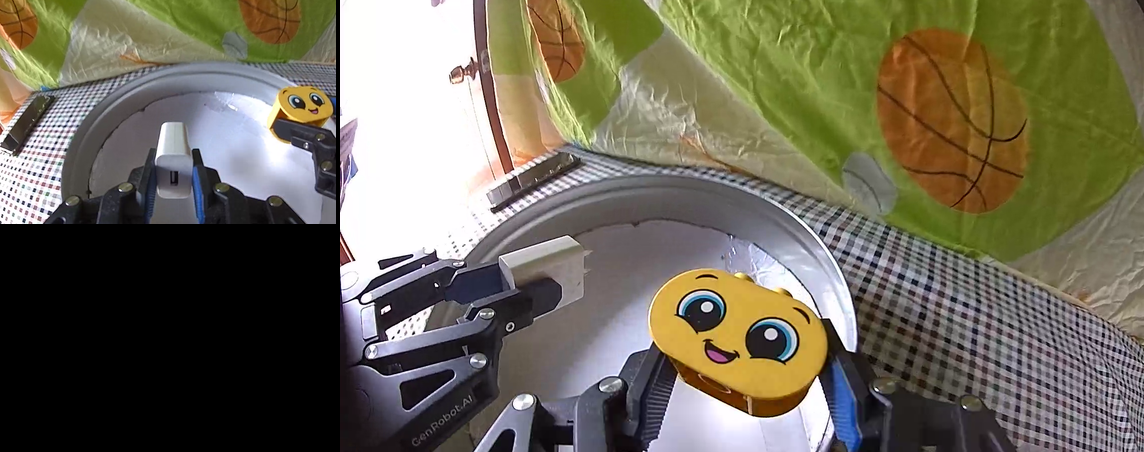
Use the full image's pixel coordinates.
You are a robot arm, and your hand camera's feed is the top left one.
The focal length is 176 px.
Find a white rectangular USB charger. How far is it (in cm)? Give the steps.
Pixel: (174, 161)
Edge pixels: (153, 160), (193, 160)
Span in pixels = 193 - 153 = 40 px
True span: about 2.2 cm
Depth = focal length * true span / span in pixels = 176 * 2.2 / 40 = 9.7 cm
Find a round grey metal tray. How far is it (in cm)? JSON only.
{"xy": [122, 98], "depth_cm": 21.2}
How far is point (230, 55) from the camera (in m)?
0.346
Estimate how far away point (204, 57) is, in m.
0.350
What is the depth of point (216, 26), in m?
0.295
